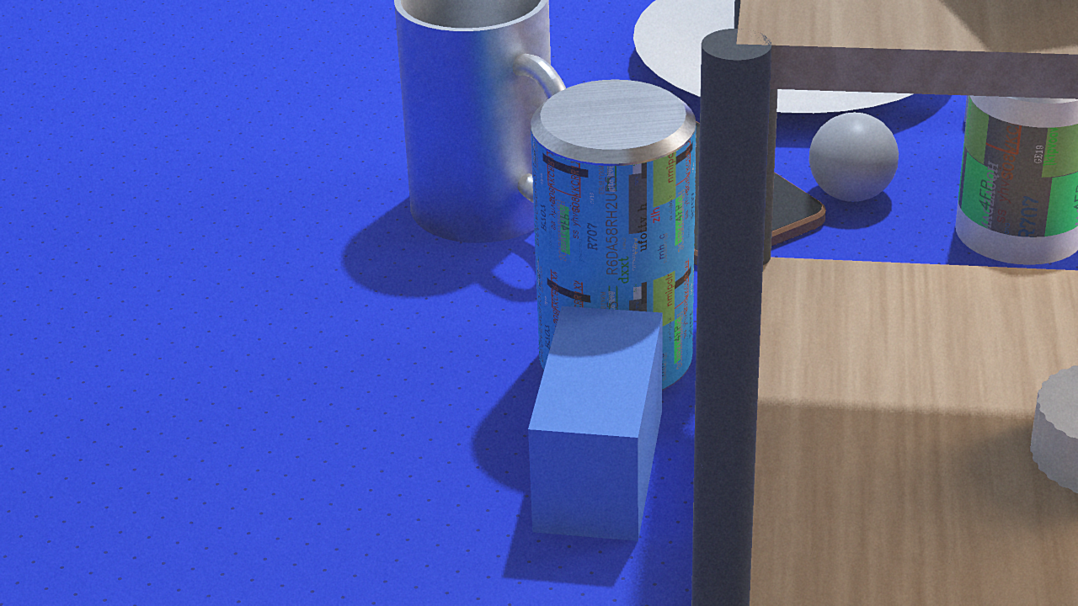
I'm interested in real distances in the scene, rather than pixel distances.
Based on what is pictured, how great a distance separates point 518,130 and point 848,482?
24.7 cm

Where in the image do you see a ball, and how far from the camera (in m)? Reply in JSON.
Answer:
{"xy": [853, 156], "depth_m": 0.925}

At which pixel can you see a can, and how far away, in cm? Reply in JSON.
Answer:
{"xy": [616, 209], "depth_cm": 76.7}

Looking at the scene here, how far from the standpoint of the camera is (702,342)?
1.956 ft

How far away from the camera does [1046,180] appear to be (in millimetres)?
877

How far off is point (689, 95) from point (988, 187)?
0.209 meters

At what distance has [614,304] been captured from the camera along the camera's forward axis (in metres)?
0.793

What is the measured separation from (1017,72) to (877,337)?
306 millimetres

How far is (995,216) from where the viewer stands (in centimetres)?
89.5

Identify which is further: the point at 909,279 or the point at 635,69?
the point at 635,69

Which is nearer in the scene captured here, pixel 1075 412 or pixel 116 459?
pixel 1075 412

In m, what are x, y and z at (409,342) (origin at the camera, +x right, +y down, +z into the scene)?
(-0.057, 0.017, 0.867)

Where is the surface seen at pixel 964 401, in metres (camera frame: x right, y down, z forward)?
(0.173, 0.040, 0.796)

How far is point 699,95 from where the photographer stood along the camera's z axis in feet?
3.321

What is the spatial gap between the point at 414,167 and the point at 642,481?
242 millimetres

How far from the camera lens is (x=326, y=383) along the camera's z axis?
0.843m

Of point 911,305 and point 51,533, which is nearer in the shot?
point 51,533

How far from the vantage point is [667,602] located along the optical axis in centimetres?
72.3

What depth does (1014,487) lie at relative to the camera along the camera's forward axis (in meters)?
0.750
